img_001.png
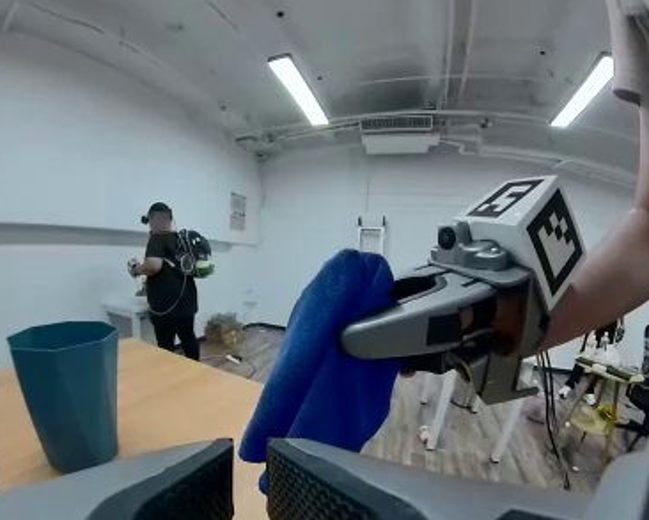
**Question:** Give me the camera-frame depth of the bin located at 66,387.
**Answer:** 28 cm

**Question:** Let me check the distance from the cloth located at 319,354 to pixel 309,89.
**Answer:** 297 cm

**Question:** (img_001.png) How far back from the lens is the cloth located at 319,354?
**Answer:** 17 cm

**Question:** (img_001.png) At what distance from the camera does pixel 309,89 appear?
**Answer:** 256 cm

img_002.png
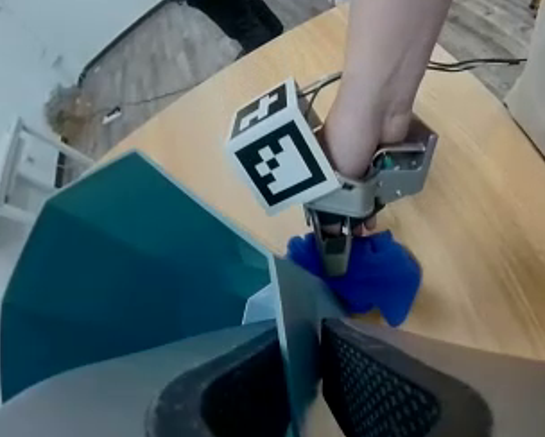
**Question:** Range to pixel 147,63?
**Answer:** 245 cm

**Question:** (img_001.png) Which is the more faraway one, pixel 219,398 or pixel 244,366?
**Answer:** pixel 244,366

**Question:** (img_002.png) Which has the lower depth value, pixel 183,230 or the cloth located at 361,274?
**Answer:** pixel 183,230

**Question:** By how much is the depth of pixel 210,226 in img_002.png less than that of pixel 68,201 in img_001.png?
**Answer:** 141 cm

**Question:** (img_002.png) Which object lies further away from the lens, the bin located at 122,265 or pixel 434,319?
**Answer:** pixel 434,319

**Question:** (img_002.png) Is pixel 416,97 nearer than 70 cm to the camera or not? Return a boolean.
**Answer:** true

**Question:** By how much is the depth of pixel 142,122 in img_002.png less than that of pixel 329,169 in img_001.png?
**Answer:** 242 cm

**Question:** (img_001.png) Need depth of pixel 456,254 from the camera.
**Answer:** 23 cm

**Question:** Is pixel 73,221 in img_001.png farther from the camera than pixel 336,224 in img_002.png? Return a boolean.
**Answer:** true

